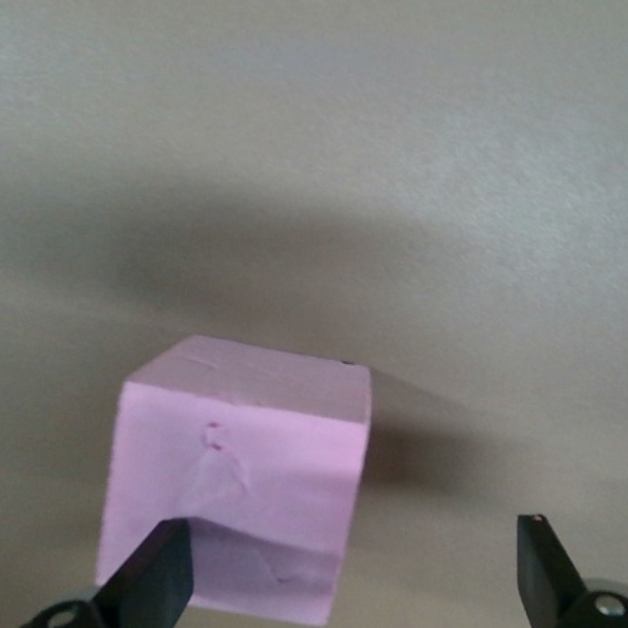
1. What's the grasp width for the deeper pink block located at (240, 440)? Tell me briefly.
Around 0.062m, I'd say.
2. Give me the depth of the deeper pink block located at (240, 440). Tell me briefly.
About 0.138m from the camera.
